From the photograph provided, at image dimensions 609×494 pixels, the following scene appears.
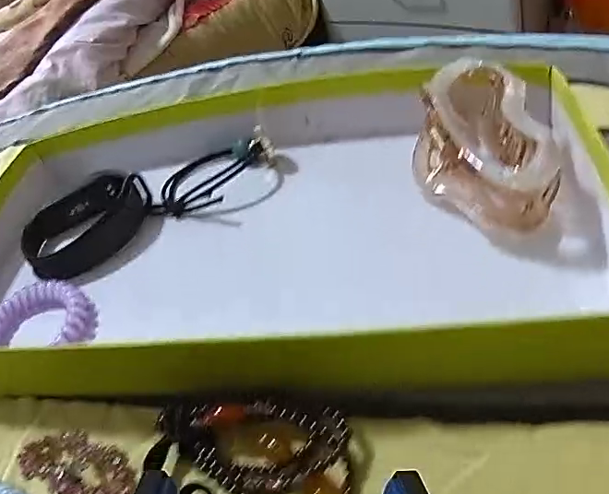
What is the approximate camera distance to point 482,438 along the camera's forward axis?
149 millimetres

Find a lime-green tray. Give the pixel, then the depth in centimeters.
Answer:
[280, 363], 15.8 centimeters

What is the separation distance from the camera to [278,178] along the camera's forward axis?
0.26 metres

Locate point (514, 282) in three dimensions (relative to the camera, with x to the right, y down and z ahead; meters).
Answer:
(0.073, 0.011, 0.189)

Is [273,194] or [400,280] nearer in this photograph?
[400,280]

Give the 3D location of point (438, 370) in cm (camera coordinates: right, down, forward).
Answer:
(3.8, 3.4, 15.4)

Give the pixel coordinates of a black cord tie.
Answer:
(220, 183)

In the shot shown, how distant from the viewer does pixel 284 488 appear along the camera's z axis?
14.8cm

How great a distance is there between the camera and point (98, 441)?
0.17m

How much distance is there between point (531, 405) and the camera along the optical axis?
15.3cm

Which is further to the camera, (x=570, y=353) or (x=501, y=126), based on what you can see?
(x=501, y=126)

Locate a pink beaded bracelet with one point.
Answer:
(77, 464)

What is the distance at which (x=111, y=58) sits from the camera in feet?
2.44

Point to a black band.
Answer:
(82, 229)

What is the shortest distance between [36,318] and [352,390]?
0.14 meters

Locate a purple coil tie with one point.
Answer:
(45,312)

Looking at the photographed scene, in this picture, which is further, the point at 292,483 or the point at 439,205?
the point at 439,205

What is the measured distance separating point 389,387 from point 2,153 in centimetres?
35.0

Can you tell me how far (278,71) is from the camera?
0.35m

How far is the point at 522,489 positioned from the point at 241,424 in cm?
8.3

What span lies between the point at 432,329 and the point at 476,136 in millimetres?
89

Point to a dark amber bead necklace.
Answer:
(271, 455)

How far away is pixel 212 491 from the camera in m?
0.15
